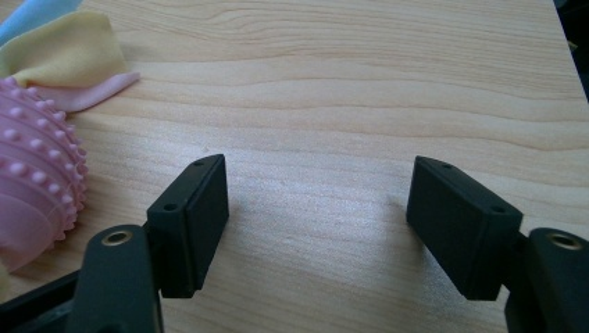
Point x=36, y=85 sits 4.4 in from the camera.
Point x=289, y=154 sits 4.6 in from the camera.
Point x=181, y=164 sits 4.5 in from the camera.
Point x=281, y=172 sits 4.4 in from the camera.
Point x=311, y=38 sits 5.9 in from the camera.
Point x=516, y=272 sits 2.4 in from the camera.
